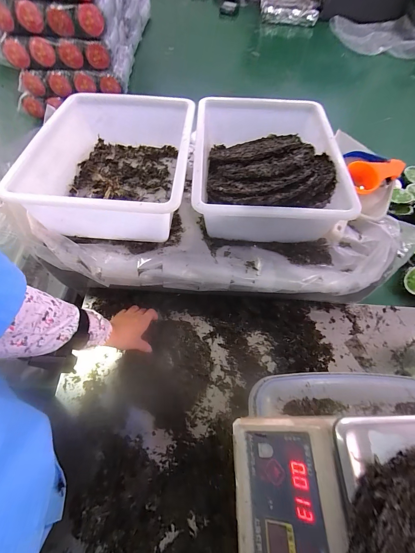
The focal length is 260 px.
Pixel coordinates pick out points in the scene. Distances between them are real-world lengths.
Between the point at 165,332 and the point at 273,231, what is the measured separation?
0.33 m

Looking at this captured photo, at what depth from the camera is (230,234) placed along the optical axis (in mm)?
509

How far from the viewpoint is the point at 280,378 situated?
1.362ft

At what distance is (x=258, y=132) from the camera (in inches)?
27.00

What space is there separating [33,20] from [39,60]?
228 mm

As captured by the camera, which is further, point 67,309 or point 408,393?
point 408,393

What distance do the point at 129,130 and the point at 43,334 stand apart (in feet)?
1.75

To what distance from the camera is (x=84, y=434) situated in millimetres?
504

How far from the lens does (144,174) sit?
59.5 cm

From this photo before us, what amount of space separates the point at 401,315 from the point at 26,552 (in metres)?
0.78

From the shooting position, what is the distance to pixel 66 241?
47.3 cm

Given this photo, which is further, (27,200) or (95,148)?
(95,148)

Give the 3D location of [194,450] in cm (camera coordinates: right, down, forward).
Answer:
(-2.5, 33.0, 49.5)

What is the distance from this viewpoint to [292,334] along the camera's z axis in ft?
1.97

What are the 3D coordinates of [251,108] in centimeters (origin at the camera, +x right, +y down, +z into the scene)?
(10.6, -40.8, 63.1)

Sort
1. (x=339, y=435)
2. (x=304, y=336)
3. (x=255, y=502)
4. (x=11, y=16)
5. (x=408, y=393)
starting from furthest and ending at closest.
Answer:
(x=11, y=16), (x=304, y=336), (x=408, y=393), (x=255, y=502), (x=339, y=435)

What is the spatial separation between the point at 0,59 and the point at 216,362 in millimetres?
2687

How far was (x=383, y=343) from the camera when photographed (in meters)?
0.62

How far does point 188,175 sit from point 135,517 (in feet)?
2.29

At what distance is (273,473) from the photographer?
1.001 feet

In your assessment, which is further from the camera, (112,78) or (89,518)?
(112,78)

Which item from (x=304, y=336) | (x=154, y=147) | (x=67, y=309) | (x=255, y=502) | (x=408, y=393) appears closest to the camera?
(x=255, y=502)

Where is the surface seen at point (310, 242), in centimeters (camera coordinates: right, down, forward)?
(20.8, -6.9, 52.7)
